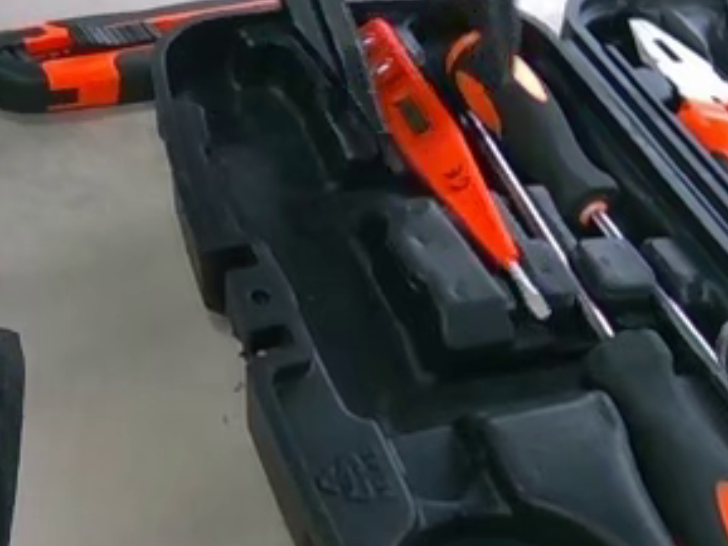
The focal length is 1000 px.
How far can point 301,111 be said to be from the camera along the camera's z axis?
1.007 ft

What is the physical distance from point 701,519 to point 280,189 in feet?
0.45

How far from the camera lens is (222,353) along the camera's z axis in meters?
0.25

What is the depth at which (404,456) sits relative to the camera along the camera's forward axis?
0.22 m

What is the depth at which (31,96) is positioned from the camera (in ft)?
0.96

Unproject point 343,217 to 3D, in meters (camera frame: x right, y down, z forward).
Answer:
(-0.006, -0.015, 0.280)

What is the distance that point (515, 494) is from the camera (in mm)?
220

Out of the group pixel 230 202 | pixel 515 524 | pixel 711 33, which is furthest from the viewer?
pixel 711 33

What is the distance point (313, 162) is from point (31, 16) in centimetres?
12.1

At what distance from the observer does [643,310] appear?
269 millimetres

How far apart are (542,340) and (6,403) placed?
18.2 cm

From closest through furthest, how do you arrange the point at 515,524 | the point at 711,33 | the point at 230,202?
the point at 515,524 → the point at 230,202 → the point at 711,33

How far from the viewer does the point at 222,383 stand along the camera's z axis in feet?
0.80

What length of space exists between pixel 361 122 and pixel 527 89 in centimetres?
5.5

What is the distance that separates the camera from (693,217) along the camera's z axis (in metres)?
0.29

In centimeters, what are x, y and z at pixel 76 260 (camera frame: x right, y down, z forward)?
(-7.7, -0.3, 26.2)

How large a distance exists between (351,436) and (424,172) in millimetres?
97

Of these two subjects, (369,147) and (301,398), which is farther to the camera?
(369,147)

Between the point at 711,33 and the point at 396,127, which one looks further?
the point at 711,33

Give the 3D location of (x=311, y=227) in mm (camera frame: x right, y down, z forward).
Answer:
(-15, -12, 274)

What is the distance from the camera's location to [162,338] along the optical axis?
0.25m

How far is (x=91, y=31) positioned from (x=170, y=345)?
0.12 m

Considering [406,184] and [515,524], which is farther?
[406,184]
